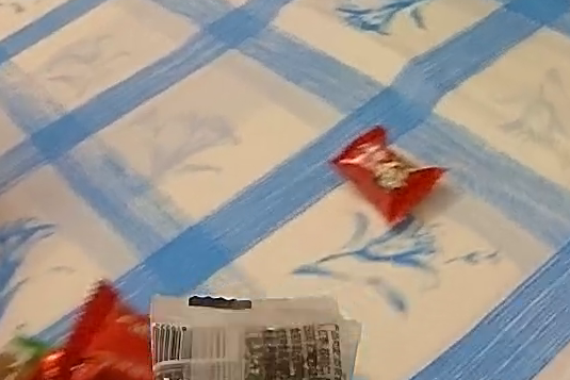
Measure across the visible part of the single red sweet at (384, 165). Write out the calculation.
Real size ≈ 3.7 cm
Endpoints: (357, 137), (421, 204)
Size in pixels = √((421 - 357)² + (204 - 137)²) = 93 px
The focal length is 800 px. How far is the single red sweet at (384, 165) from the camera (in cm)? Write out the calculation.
Distance = focal length × real size / size in pixels = 800 × 3.7 / 93 = 31.8 cm
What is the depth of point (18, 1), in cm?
50.6
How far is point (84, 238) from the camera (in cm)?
33.5
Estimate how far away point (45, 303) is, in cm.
31.5
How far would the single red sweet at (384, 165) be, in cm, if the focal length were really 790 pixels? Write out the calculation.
Distance = focal length × real size / size in pixels = 790 × 3.7 / 93 = 31.4 cm
